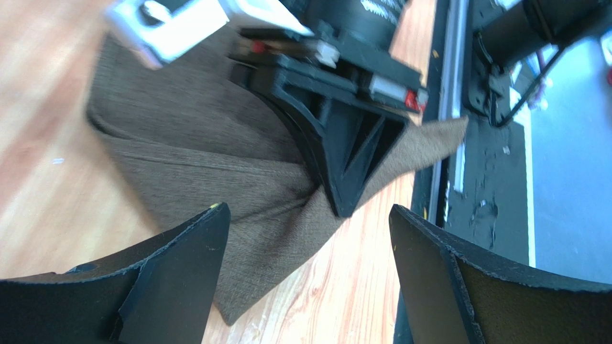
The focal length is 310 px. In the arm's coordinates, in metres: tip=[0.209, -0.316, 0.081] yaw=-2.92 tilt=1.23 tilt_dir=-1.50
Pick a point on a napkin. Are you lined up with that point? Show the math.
Napkin: at (208, 150)
Where the gripper would land if lowered vertically: (266, 234)
Gap right in the picture ≈ -0.045 m
Gap up in the picture ≈ 0.054 m
Picture right, in the arm's axes = (cos(yaw), sin(yaw)) = (cos(-2.92), sin(-2.92)) = (-0.976, -0.220)
Picture up, in the arm's axes = (-sin(yaw), cos(yaw)) = (0.220, -0.976)
Move = gap right · picture right + gap up · picture up = -0.045 · (-0.976, -0.220) + 0.054 · (0.220, -0.976) = (0.056, -0.043) m
New position = tip + move = (0.209, -0.316) + (0.056, -0.043) = (0.265, -0.359) m
Distance to move = √(0.056² + (-0.043)²) = 0.071 m
Lined up (within 0.02 m)? 0.071 ≥ 0.02, so no
